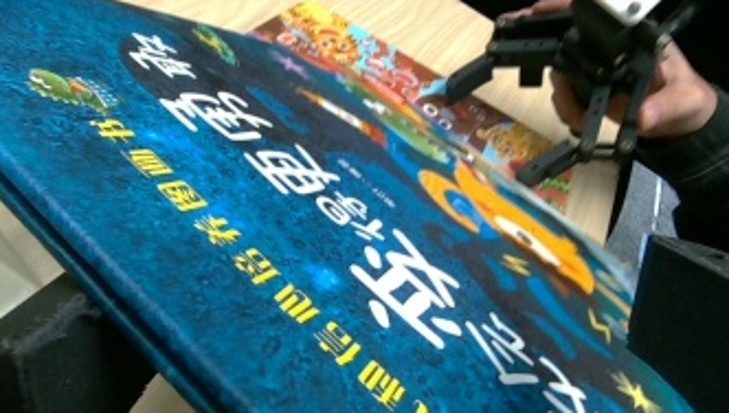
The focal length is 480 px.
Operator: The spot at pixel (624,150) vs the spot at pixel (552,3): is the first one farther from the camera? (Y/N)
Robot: N
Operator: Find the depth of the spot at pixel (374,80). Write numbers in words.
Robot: thirty-six centimetres
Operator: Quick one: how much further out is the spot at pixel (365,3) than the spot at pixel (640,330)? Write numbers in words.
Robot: forty-one centimetres
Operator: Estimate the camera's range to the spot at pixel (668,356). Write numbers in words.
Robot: eight centimetres
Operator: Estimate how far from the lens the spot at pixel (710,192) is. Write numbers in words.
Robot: thirty-eight centimetres
